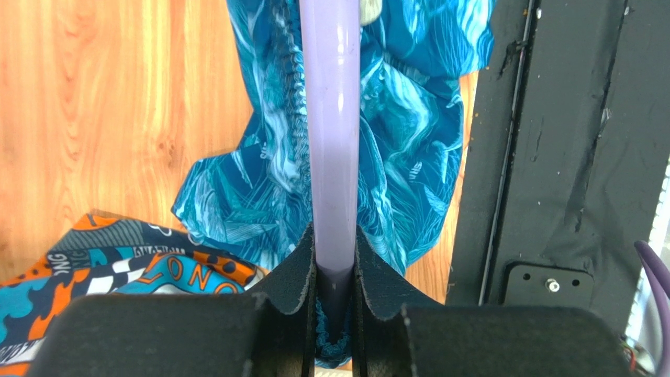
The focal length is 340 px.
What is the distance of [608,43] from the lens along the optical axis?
262 millimetres

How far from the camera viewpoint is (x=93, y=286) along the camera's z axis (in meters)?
0.287

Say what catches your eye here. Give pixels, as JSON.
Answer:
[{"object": "hanger", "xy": [331, 118]}]

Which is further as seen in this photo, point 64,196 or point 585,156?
point 64,196

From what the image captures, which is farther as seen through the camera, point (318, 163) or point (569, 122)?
point (569, 122)

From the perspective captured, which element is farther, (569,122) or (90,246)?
(90,246)

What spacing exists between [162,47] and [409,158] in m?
0.245

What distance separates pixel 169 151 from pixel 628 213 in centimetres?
40.7

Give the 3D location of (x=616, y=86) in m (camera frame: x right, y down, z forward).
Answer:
(0.219, -0.083, 0.266)

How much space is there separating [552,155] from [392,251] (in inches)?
6.37

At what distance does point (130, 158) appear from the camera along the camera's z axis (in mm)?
327

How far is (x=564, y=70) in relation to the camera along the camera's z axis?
0.887 ft

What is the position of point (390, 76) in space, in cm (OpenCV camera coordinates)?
(3.8, -8.5, 24.9)

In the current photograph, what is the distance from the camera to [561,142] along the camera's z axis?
27.9 centimetres

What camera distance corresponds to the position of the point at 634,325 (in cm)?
29.1

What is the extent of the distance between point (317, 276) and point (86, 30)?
35.5 centimetres

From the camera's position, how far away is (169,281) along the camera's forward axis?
0.868 ft

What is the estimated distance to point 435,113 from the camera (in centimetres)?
25.4
